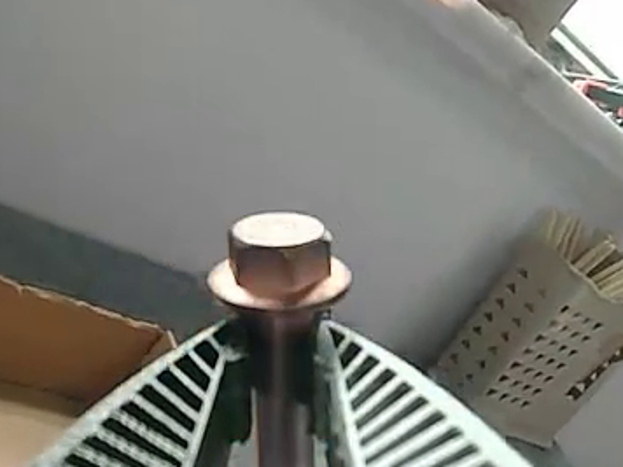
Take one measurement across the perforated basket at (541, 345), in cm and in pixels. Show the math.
Actual size ≈ 12.0 cm
Edges: (478, 305), (596, 389)
Apparent size = √((596 − 478)² + (389 − 305)²) = 145 px
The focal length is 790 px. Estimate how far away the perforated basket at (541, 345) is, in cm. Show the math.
Distance = focal length × actual size / apparent size = 790 × 12.0 / 145 = 65.4 cm
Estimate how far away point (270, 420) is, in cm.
12.4
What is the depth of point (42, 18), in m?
0.434
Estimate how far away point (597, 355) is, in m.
0.634
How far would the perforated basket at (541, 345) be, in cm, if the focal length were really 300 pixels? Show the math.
Distance = focal length × actual size / apparent size = 300 × 12.0 / 145 = 24.8 cm
